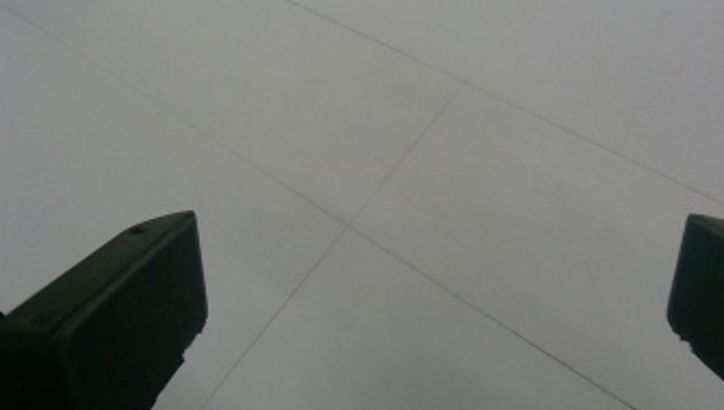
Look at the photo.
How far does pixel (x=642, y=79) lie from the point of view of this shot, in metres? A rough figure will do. approx. 0.22 m
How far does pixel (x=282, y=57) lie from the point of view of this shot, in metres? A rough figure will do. approx. 0.25 m
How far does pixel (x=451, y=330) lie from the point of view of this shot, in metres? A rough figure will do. approx. 0.17 m
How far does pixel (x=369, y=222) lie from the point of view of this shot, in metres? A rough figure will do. approx. 0.20 m
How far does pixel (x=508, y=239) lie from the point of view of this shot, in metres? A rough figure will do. approx. 0.19 m
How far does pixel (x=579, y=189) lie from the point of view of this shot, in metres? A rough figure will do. approx. 0.19 m
